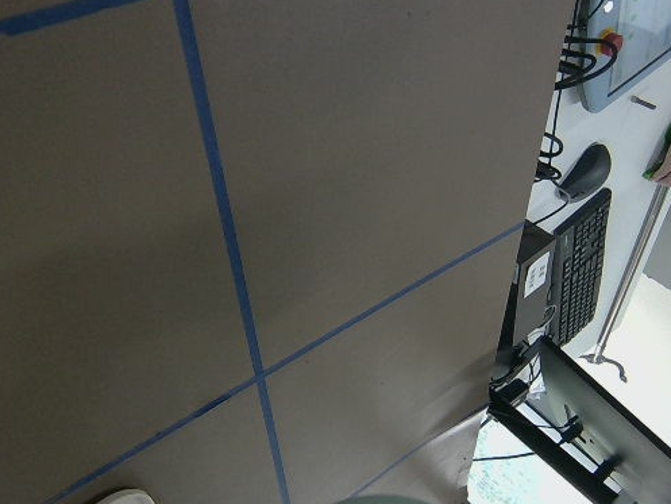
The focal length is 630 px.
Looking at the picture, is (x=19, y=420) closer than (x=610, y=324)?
Yes

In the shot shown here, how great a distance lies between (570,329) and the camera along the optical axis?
1404 millimetres

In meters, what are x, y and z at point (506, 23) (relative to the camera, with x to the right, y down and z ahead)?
(0.156, -0.208, 0.576)

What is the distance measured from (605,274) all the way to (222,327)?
110.8cm

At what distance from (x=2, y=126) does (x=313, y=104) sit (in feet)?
0.727

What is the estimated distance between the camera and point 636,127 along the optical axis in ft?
3.546

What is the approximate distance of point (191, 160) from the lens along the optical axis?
0.449 meters

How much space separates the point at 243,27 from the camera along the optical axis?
41.9cm

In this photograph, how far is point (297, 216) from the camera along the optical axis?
548 millimetres

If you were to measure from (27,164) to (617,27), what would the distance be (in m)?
0.755

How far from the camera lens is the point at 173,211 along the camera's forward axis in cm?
46.4

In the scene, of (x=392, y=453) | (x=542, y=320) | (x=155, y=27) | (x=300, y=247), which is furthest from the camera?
(x=542, y=320)

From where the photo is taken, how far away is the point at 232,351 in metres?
0.594

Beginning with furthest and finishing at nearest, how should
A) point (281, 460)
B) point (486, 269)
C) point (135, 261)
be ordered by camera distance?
point (486, 269), point (281, 460), point (135, 261)

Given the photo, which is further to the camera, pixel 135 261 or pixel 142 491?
pixel 142 491

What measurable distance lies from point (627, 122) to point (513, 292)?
34.6cm

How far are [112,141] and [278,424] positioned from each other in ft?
1.379

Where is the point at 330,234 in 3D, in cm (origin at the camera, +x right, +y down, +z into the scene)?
(-0.5, -1.6, 58.7)

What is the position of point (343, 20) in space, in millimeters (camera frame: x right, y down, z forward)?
(6, -169, 464)

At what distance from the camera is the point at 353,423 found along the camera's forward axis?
0.829m

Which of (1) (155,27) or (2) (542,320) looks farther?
(2) (542,320)

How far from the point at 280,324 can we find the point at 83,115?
0.295 meters

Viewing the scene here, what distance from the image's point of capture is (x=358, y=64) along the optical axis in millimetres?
495
